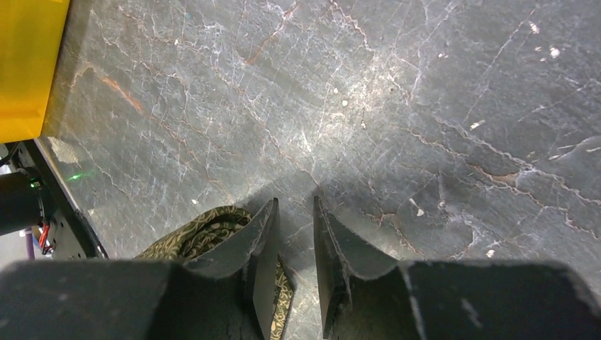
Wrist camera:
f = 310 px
The remaining forward travel before the fingers are even with the yellow bin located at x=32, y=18 is 0.15 meters.
To bring the tool in line with the yellow bin, nudge it left.
